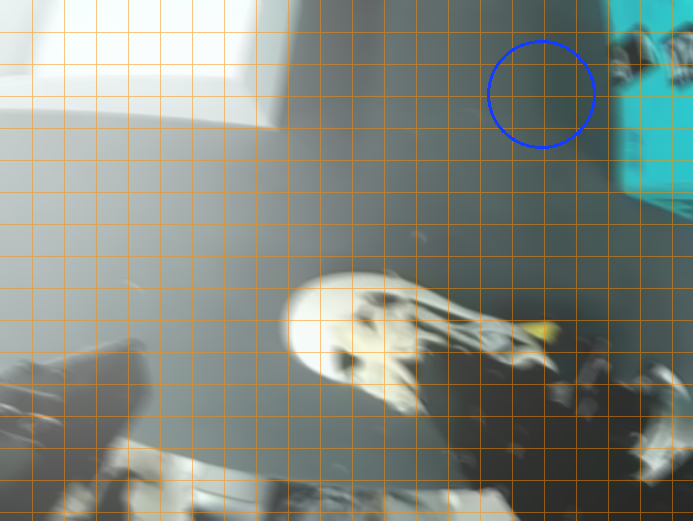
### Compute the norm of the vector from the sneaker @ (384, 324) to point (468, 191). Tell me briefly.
Around 15.6 cm, point to point.

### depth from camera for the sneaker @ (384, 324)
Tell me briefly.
Somewhere near 28.5 cm.

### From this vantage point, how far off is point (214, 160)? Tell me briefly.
Its depth is about 32.7 cm.

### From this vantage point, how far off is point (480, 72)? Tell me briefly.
Approximately 33.1 cm.

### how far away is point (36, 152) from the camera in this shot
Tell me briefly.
Looks like 30.9 cm.

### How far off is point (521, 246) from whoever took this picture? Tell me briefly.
35.8 cm.

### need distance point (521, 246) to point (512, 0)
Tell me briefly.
They're about 27.2 cm apart.

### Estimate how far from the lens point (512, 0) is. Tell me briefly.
Approximately 32.1 cm.

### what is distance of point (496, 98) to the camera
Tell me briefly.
Estimated at 33.6 cm.

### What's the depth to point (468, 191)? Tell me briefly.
The camera is 34.7 cm from point (468, 191).

